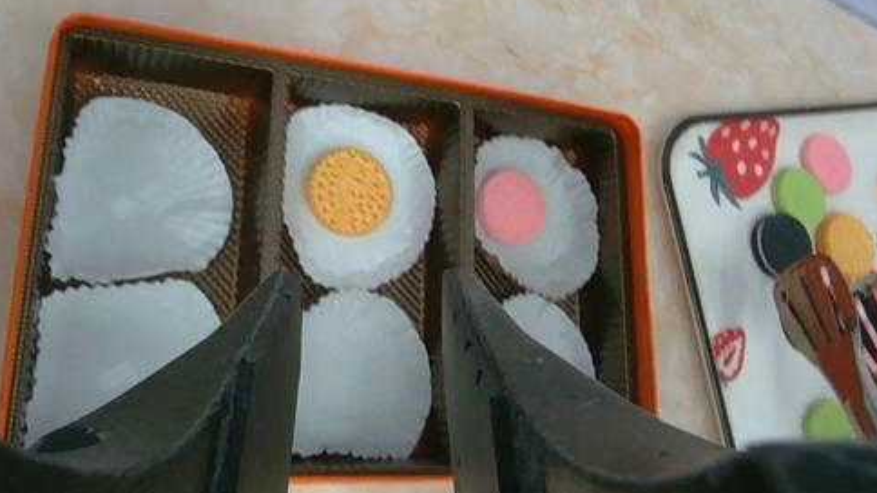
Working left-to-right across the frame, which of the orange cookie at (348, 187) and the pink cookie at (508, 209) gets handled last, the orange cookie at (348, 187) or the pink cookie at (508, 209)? The pink cookie
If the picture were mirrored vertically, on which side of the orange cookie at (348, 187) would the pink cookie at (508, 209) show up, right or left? Right
